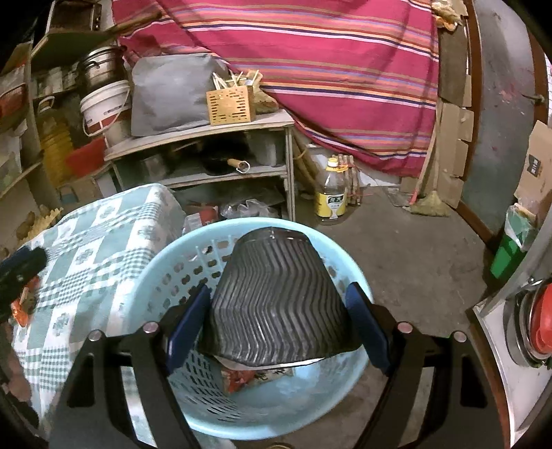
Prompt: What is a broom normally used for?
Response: A broom is normally used for sweeping dirt and dust off floors.

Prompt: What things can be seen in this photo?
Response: There is a dark ribbed object, a light blue basin, a checked tablecloth, a shelf, a small woven basket, a bottle, a broom and a striped pink cloth.

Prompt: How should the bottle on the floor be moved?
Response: Keep it upright and grip firmly.

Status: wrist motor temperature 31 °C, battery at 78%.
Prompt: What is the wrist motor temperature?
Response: 31 °C

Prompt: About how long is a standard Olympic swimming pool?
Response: A standard Olympic swimming pool is 50 metres long.

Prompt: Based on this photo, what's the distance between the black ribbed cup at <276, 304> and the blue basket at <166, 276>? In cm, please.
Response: 19.4

